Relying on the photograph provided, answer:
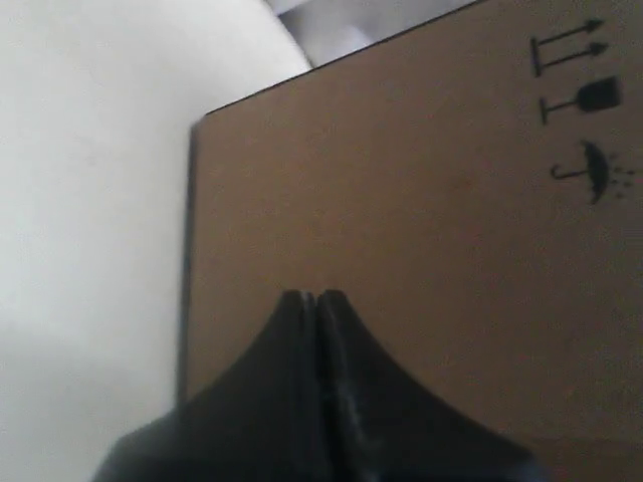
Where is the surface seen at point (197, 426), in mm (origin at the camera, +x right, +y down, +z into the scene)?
(-15, 26, 62)

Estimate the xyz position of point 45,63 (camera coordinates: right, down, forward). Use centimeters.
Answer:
(-11.3, -6.4, 20.7)

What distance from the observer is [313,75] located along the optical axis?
0.730 feet

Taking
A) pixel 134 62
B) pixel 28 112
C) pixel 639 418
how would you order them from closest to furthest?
pixel 639 418
pixel 28 112
pixel 134 62

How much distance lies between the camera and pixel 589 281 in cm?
14.1

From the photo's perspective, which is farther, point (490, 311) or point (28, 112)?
point (28, 112)

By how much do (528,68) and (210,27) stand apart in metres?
0.20

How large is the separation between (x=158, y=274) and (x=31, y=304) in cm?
5.6

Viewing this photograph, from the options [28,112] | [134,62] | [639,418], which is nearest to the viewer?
[639,418]

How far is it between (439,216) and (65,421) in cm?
15.5

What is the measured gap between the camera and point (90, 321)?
7.87 inches

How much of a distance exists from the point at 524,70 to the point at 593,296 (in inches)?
3.01

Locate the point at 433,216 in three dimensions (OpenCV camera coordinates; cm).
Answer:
(4.0, -0.1, 17.2)

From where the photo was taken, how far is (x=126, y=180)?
0.23 metres

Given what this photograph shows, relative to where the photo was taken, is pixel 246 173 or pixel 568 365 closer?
pixel 568 365

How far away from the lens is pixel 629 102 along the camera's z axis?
0.15m

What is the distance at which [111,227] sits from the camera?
0.702 ft

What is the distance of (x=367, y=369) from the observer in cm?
7.9

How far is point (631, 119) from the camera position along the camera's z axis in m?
0.14

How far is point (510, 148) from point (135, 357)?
0.552 ft

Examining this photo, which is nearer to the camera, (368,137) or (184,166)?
(368,137)

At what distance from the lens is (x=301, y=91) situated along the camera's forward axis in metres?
0.23

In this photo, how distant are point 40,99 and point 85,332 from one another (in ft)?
0.31
